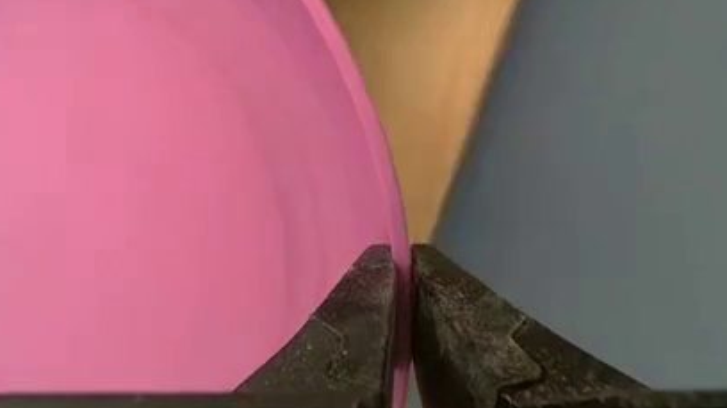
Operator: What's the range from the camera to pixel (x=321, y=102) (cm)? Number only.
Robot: 11.0
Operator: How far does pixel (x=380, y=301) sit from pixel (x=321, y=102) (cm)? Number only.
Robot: 4.6
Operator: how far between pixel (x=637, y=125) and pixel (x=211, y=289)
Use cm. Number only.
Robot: 14.4
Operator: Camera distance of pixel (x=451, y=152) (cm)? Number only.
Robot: 15.6
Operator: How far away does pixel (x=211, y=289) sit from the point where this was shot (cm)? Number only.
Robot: 13.4
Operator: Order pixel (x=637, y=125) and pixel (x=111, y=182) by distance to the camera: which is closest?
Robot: pixel (x=111, y=182)
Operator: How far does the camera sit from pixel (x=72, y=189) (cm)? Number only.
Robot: 14.4
